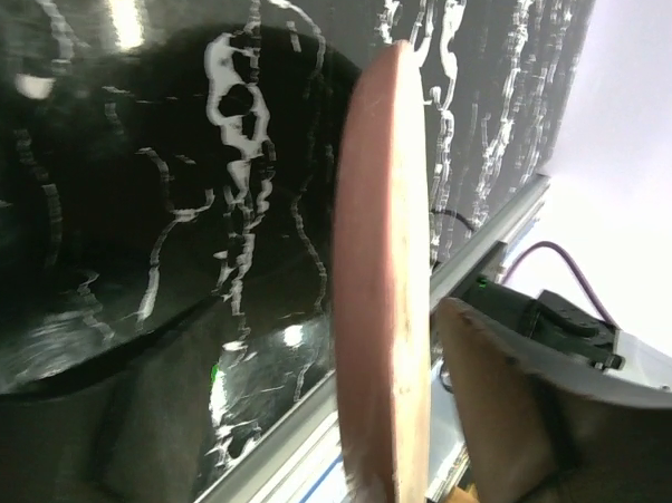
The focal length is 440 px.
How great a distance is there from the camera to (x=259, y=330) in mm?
207

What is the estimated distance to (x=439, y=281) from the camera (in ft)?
1.336

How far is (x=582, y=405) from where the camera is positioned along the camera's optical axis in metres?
0.064

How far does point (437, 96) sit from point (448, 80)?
1.6 centimetres

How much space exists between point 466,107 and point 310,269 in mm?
181

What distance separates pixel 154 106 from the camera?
0.128 meters

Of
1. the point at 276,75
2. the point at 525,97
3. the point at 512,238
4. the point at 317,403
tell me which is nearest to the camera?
the point at 276,75

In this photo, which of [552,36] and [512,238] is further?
[512,238]

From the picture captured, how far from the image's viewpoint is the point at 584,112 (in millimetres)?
590

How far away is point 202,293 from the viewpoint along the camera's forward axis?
0.170 meters

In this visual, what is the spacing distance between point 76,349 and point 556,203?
69.1cm

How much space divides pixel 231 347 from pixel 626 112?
0.607 m

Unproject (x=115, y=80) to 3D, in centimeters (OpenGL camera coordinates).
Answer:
(-6.0, 4.6, -11.7)

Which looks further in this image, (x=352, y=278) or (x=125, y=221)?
(x=125, y=221)

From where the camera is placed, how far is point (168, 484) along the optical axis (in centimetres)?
9.8

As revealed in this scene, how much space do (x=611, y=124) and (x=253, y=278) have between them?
591 millimetres

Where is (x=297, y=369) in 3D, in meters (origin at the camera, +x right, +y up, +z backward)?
(-0.022, -0.068, -0.249)

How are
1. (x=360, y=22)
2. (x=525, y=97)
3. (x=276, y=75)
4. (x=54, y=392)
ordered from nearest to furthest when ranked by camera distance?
1. (x=54, y=392)
2. (x=276, y=75)
3. (x=360, y=22)
4. (x=525, y=97)

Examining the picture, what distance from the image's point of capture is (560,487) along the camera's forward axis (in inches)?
2.81

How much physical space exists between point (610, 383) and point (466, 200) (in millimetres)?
324

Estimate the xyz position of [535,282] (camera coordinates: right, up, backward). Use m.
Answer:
(0.346, -0.054, -0.749)

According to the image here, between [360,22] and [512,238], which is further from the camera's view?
[512,238]

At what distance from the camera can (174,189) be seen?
5.66 inches
